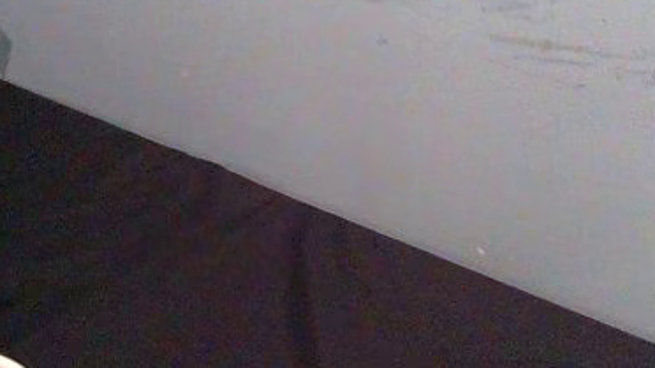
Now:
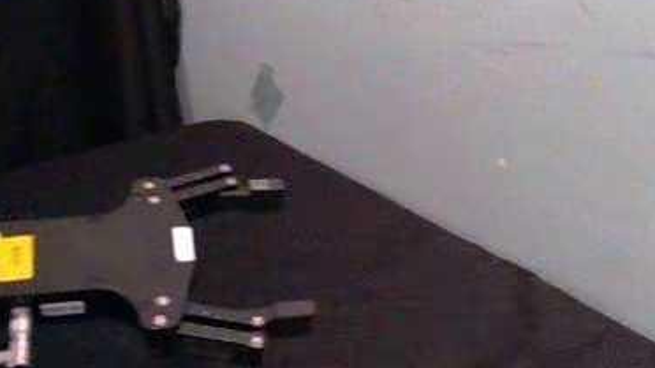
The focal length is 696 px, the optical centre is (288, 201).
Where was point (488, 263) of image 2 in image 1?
[186, 162]
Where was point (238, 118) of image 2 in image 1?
out of view
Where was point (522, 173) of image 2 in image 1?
[199, 80]
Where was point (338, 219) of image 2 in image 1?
[60, 144]
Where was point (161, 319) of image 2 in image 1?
out of view
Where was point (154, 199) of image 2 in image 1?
out of view
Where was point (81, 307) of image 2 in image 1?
out of view
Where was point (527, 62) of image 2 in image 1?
out of view
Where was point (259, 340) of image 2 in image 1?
out of view
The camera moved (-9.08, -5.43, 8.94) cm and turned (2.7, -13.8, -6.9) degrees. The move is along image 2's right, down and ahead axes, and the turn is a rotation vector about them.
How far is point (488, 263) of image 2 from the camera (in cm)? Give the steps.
Same point in image 1: (186, 162)
Lens distortion: small
Corrected for the turn = (186, 162) rotated by (-2.7, 13.8, 6.9) degrees = (358, 193)
Parallax in x = 358 - 488 = -130 px
Pixels from centre = 358 - 288 = 70 px
Depth = (focal length · move right - pixels from centre · move ahead) / parallax = (696 · (-9.08) - 70 · 8.94) / (-130) = (-6319.68 - 625.8) / (-130) = -6945.48 / (-130) = 53.4 cm
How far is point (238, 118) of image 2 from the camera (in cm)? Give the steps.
Same point in image 1: out of view, so can't triangulate
Depth ≈ 84.6 cm
